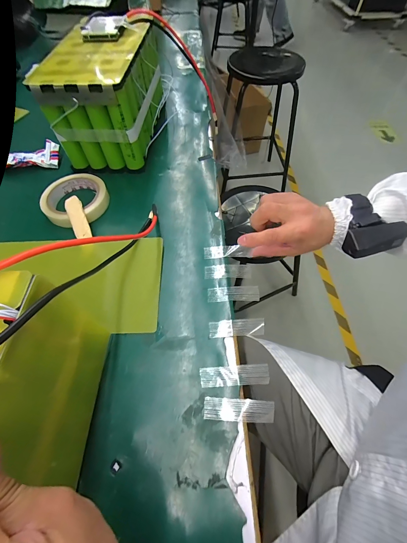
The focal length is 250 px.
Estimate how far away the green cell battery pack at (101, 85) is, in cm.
45.6
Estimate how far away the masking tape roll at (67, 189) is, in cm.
41.3
